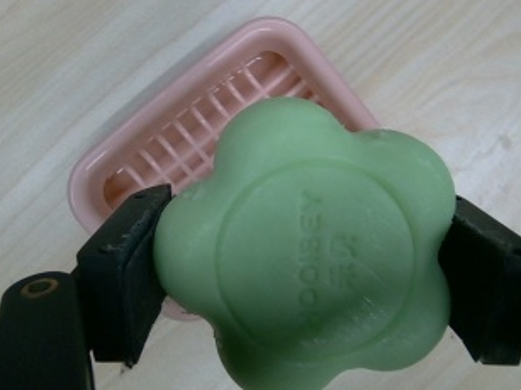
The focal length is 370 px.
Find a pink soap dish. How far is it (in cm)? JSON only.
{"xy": [180, 143], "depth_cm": 16.7}
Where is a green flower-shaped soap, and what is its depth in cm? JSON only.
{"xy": [306, 251], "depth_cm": 7.1}
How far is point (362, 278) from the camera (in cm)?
7.2
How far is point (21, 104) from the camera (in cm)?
17.8
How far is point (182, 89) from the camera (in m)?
0.153
